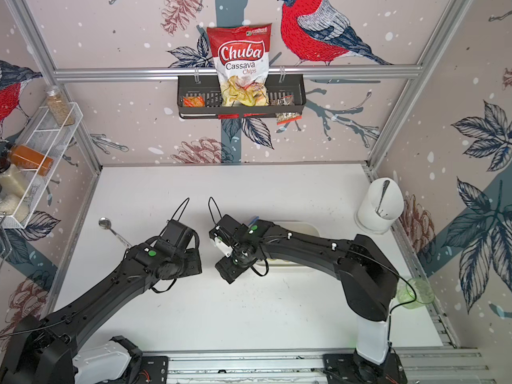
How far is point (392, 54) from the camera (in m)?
0.922
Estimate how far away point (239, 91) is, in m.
0.876
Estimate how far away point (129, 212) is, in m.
1.070
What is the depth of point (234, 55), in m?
0.819
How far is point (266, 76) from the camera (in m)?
0.875
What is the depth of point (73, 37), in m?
0.889
